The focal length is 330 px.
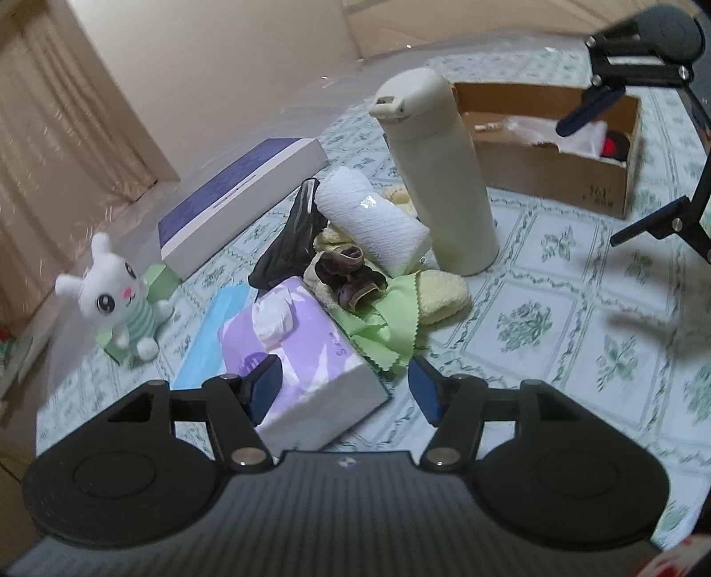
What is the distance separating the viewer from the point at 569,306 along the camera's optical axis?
8.94 inches

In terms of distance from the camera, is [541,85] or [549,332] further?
[541,85]

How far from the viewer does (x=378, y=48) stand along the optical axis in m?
1.497

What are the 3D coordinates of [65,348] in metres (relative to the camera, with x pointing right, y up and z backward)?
(-0.732, -0.173, -0.618)

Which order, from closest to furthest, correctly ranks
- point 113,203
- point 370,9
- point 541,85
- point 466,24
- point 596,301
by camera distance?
point 596,301, point 541,85, point 466,24, point 370,9, point 113,203

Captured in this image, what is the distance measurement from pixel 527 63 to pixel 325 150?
0.638m

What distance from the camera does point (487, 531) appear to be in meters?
0.037

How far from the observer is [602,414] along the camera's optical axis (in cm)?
16.2

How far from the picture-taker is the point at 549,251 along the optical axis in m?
0.271

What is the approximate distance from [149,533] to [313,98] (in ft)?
4.519

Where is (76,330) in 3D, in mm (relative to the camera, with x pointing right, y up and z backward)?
(-721, -129, -656)

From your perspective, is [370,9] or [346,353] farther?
[370,9]

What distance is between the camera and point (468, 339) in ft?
0.834

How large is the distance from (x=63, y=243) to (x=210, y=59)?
4.427ft

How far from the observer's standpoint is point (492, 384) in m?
0.219

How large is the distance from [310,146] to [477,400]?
0.585 metres

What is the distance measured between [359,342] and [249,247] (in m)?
0.333

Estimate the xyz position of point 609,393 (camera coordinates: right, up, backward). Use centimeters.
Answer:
(18.3, -7.8, -16.8)

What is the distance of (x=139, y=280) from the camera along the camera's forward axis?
439 millimetres

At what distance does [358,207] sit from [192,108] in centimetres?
125.3

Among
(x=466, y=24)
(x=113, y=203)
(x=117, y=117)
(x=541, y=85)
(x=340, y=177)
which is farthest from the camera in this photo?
(x=113, y=203)

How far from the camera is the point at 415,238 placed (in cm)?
27.4

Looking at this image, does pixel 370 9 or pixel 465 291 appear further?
pixel 370 9
